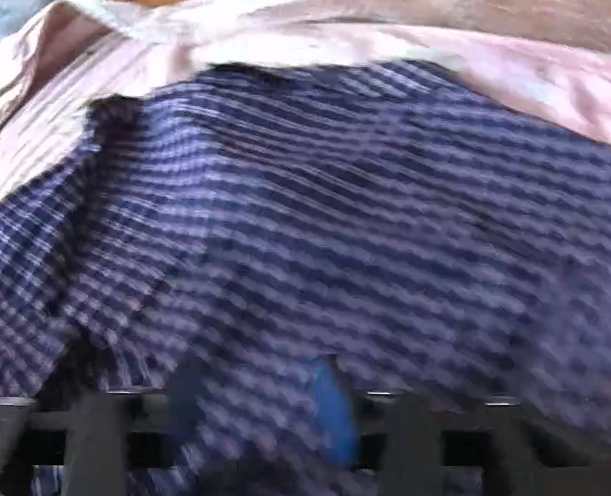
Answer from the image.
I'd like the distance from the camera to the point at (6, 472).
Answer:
0.06 m
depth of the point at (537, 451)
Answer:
0.08 m
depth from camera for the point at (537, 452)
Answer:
0.08 m
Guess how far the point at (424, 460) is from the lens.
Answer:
0.08 m
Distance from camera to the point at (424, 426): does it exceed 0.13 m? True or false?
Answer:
false
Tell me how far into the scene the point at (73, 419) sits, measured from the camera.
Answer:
0.08 m
